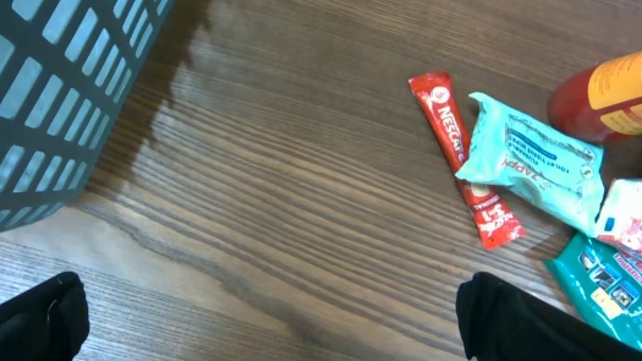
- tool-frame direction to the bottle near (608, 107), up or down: down
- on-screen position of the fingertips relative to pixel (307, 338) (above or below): above
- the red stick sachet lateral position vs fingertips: right 17.7 cm
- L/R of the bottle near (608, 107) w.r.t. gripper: right
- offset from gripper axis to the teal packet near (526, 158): right 19.0 cm, then down 6.5 cm
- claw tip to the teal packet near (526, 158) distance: 28.3 cm
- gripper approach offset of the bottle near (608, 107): 20.2 cm
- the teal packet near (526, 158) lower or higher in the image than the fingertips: higher
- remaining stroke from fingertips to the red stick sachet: 18.9 cm
